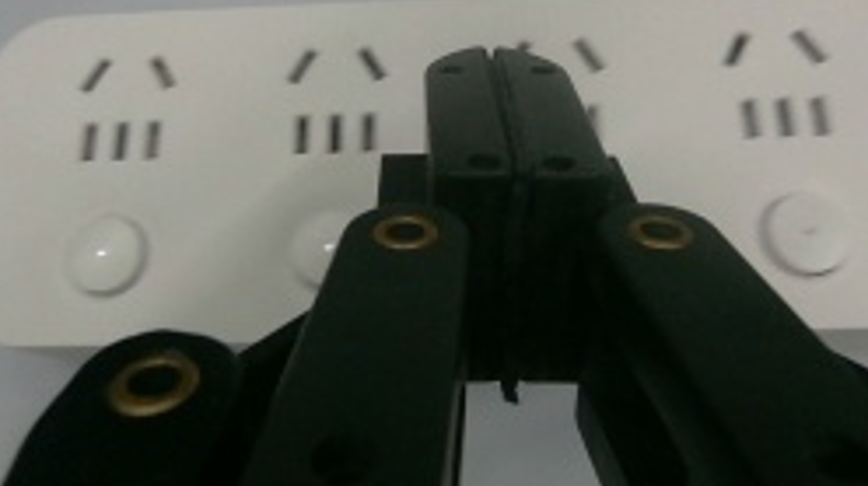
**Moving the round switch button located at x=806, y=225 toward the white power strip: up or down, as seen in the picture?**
up

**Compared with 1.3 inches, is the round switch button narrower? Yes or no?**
yes

